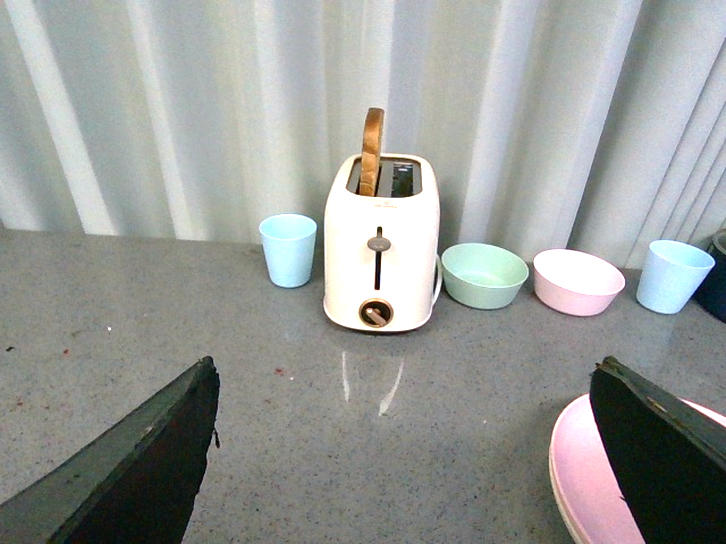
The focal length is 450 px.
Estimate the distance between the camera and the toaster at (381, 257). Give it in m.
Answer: Approximately 0.487 m
